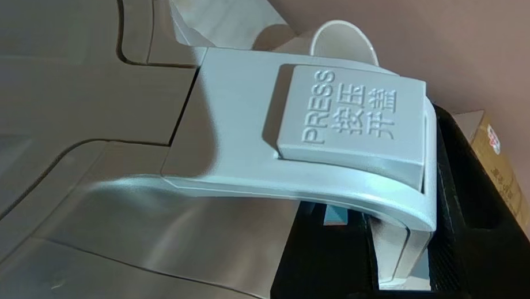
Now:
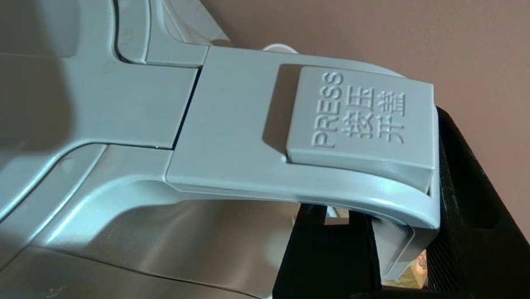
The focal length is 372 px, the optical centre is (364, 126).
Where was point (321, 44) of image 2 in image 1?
[384, 18]
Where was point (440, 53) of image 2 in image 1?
[526, 13]
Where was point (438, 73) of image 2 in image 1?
[523, 37]
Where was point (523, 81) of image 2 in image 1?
out of view
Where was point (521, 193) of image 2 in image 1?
out of view
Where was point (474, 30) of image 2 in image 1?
out of view
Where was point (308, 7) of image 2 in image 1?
out of view
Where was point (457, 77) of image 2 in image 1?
out of view
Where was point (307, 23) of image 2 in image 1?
out of view
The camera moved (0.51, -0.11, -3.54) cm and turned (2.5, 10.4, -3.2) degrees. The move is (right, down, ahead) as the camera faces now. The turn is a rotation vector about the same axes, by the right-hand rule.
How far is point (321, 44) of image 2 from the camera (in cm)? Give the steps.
Match in image 1: (384, 18)
Lens distortion: small
Corrected for the turn = (384, 18) rotated by (-2.5, -10.4, 3.2) degrees = (322, 34)
Disparity in y = 34 - 44 = -10 px
Pixels from centre = 34 - 126 = -92 px
Depth = (focal length * move down - pixels from centre * move ahead) / disparity = (372 * (-0.11) - (-92) * (-3.54)) / (-10) = (-40.92 - 325.68) / (-10) = -366.6 / (-10) = 36.7 cm
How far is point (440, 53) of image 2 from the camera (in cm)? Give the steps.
Match in image 1: (526, 13)
Lens distortion: small
Corrected for the turn = (526, 13) rotated by (-2.5, -10.4, 3.2) degrees = (455, 43)
Disparity in x = 455 - 440 = 15 px
Pixels from centre = 455 - 364 = 91 px
Depth = (focal length * move right - pixels from centre * move ahead) / disparity = (372 * 0.51 - 91 * (-3.54)) / 15 = (189.72 - (-322.14)) / 15 = 511.86 / 15 = 34.1 cm
